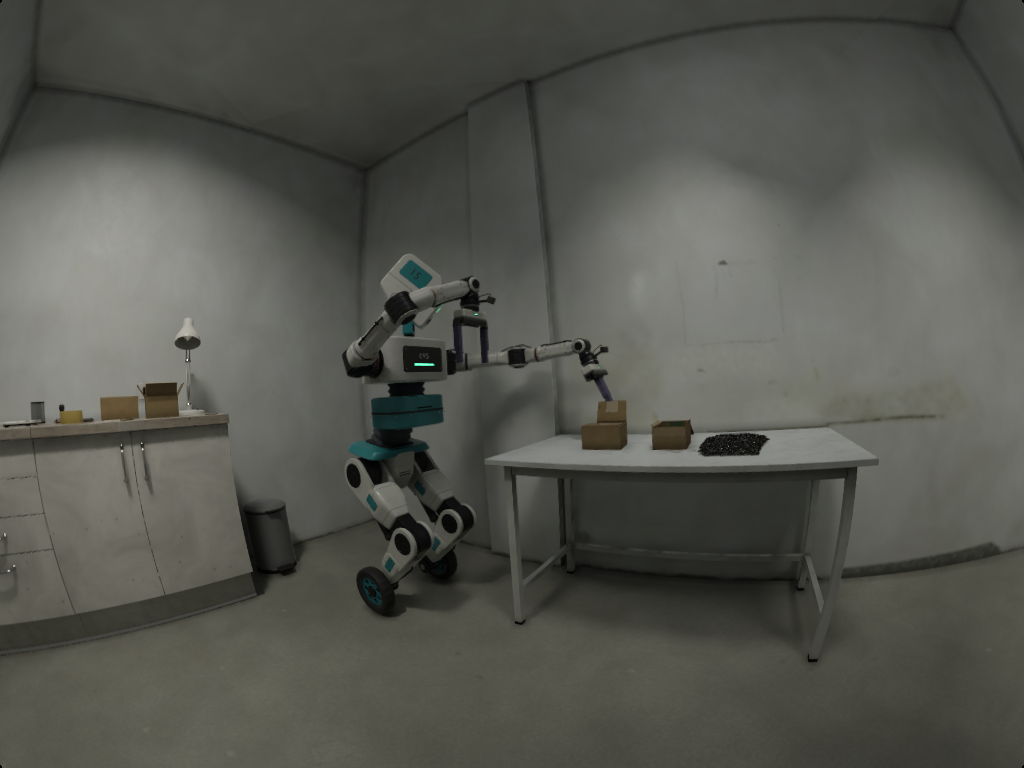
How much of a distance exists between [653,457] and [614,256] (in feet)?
3.116

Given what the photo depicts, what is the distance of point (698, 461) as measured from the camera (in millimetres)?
960

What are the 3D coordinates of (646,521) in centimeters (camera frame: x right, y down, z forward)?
(59.7, 61.0, 156.2)

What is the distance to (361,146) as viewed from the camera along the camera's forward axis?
225.7cm

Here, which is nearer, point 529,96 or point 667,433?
point 667,433

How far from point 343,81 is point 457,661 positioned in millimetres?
2812

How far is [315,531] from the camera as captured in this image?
84.52 inches

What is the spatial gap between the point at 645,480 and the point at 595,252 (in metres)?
1.079

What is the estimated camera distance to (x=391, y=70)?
1563 mm

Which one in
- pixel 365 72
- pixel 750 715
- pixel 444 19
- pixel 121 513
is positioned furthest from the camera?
pixel 365 72

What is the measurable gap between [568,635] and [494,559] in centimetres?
78.1

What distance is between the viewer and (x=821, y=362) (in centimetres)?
115.5

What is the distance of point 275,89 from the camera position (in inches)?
57.25

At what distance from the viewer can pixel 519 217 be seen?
71.39 inches

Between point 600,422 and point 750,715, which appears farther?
point 600,422

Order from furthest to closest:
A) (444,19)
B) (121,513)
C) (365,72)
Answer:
(365,72) → (444,19) → (121,513)

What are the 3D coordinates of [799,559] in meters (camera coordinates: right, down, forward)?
(1.142, 0.697, 1.116)

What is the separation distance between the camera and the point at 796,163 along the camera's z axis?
1.125 metres

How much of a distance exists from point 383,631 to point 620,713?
916mm

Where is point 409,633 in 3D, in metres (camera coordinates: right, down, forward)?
(-0.388, 0.944, 1.208)

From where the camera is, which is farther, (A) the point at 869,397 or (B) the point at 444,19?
(B) the point at 444,19

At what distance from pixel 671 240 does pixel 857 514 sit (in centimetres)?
141.5

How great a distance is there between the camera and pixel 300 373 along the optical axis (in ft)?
7.118
